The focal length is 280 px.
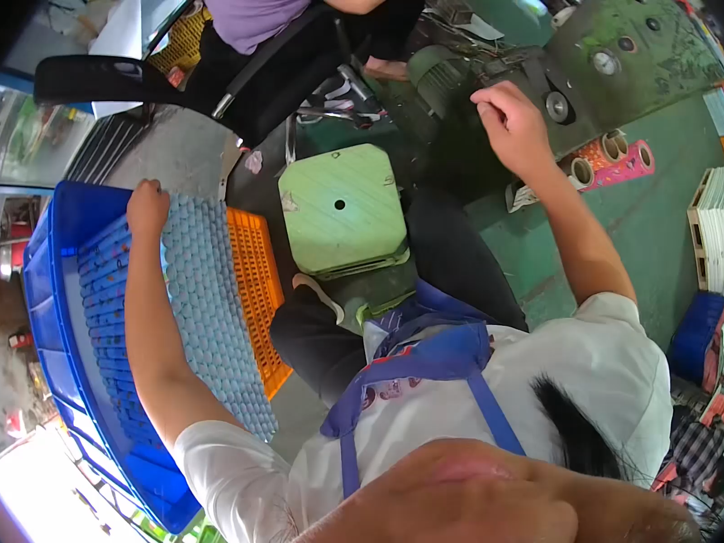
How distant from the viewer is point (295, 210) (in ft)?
2.13

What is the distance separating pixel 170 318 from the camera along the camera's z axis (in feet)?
1.02

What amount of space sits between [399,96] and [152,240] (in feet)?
3.20

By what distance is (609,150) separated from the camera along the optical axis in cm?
57.8

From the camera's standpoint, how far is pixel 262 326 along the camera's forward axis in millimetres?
890

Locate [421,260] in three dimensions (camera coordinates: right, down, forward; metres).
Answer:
(0.127, -0.025, 0.593)

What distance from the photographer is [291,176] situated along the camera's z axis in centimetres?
63.9

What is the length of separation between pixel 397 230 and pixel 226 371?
1.651 ft

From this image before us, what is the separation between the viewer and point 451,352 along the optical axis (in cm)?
27.9

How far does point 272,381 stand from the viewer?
0.87 m

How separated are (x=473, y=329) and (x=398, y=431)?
0.490 feet

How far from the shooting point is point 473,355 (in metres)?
0.26

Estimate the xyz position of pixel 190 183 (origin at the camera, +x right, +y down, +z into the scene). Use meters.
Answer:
(-0.863, -0.439, 1.156)

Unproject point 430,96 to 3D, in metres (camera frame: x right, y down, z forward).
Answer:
(0.232, -0.612, 0.811)

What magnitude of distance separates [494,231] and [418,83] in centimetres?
74.3

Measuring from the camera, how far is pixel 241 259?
34.23 inches
